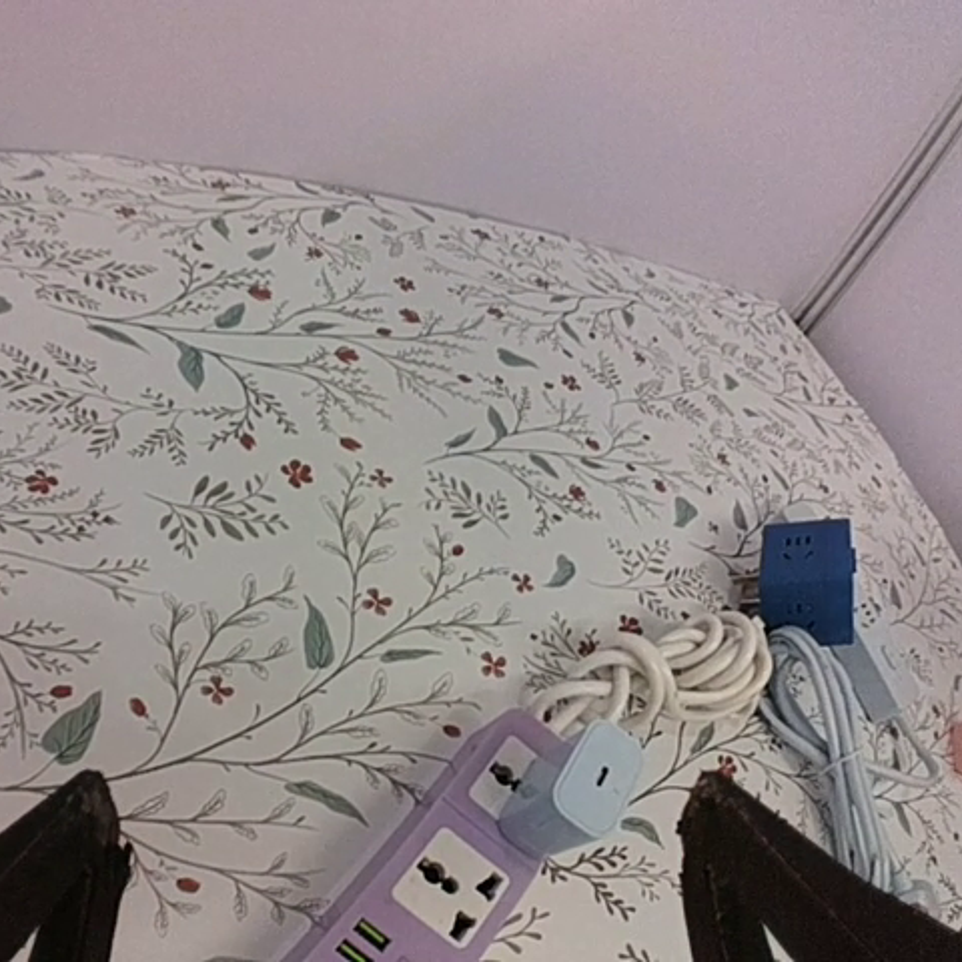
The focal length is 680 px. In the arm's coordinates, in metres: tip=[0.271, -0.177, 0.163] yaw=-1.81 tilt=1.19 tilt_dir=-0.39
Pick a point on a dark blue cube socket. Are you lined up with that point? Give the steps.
Dark blue cube socket: at (810, 578)
Spot straight below the gripper: (240, 905)
Offset right in the picture ~ 0.288 m
Offset up in the picture ~ 0.160 m
Picture right, in the arm's axes = (cos(yaw), sin(yaw)) = (cos(-1.81), sin(-1.81)) = (-0.237, -0.972)
Picture up, in the arm's axes = (-sin(yaw), cos(yaw)) = (0.972, -0.237)
Move = offset right * picture right + offset up * picture up = 0.288 * (-0.237, -0.972) + 0.160 * (0.972, -0.237) = (0.087, -0.318) m
Goal = tip + move = (0.271, -0.177) + (0.087, -0.318) = (0.358, -0.495) m
Length of the move = sqrt(0.087**2 + (-0.318)**2) = 0.330 m
Lined up (within 0.02 m)? 0.330 >= 0.02, so no
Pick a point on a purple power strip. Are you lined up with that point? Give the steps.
Purple power strip: at (445, 872)
Spot straight below the gripper: (240, 905)
Offset right in the picture ~ 0.066 m
Offset up in the picture ~ 0.014 m
Picture right, in the arm's axes = (cos(yaw), sin(yaw)) = (cos(-1.81), sin(-1.81)) = (-0.237, -0.972)
Picture up, in the arm's axes = (-sin(yaw), cos(yaw)) = (0.972, -0.237)
Move = offset right * picture right + offset up * picture up = 0.066 * (-0.237, -0.972) + 0.014 * (0.972, -0.237) = (-0.002, -0.067) m
Goal = tip + move = (0.271, -0.177) + (-0.002, -0.067) = (0.269, -0.244) m
Length of the move = sqrt((-0.002)**2 + (-0.067)**2) = 0.067 m
Lined up (within 0.02 m)? 0.067 >= 0.02, so no
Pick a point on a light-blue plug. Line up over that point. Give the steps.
Light-blue plug: at (576, 782)
Spot straight below the gripper: (240, 905)
Offset right in the picture ~ 0.095 m
Offset up in the picture ~ 0.038 m
Picture right, in the arm's axes = (cos(yaw), sin(yaw)) = (cos(-1.81), sin(-1.81)) = (-0.237, -0.972)
Picture up, in the arm's axes = (-sin(yaw), cos(yaw)) = (0.972, -0.237)
Move = offset right * picture right + offset up * picture up = 0.095 * (-0.237, -0.972) + 0.038 * (0.972, -0.237) = (0.014, -0.101) m
Goal = tip + move = (0.271, -0.177) + (0.014, -0.101) = (0.285, -0.278) m
Length of the move = sqrt(0.014**2 + (-0.101)**2) = 0.102 m
Lined up already (within 0.02 m)? 0.102 >= 0.02, so no
